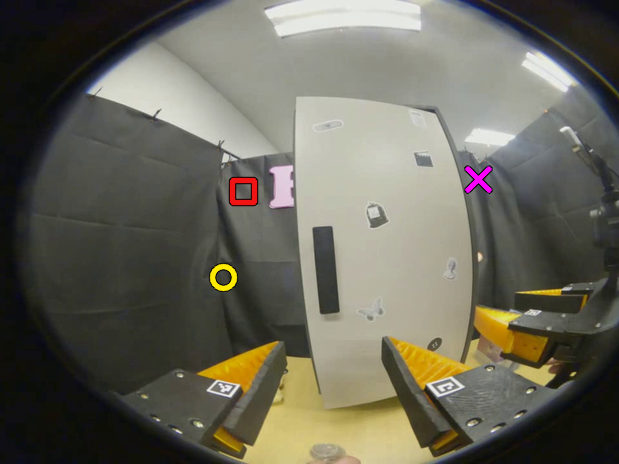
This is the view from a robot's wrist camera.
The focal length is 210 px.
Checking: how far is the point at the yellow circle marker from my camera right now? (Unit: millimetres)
830 millimetres
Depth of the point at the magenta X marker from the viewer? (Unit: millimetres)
816 millimetres
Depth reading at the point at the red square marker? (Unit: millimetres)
866 millimetres
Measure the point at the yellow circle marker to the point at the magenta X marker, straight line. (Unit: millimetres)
1408 millimetres
